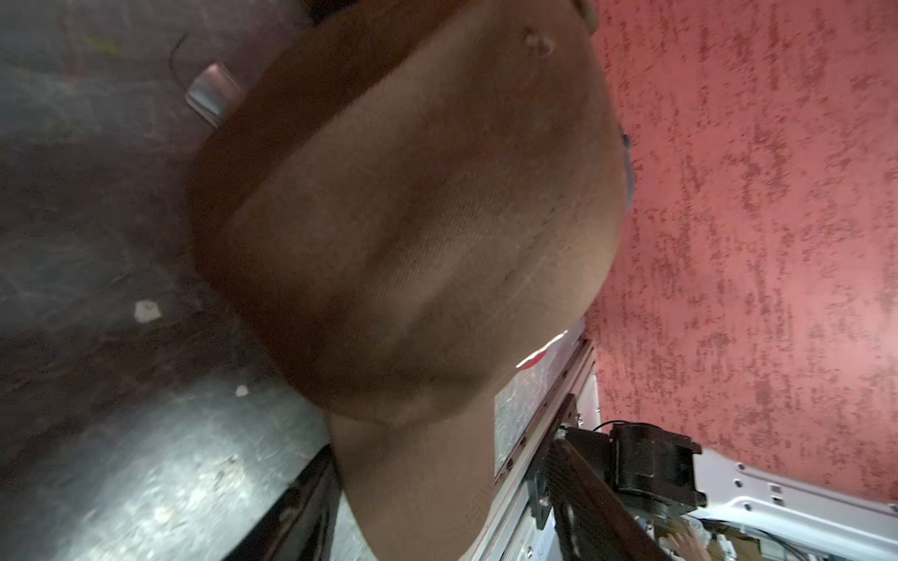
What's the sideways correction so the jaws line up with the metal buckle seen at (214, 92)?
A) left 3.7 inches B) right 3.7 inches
A

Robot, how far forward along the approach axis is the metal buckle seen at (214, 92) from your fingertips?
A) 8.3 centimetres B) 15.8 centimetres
A

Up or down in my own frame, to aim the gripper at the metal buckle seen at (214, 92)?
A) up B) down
A

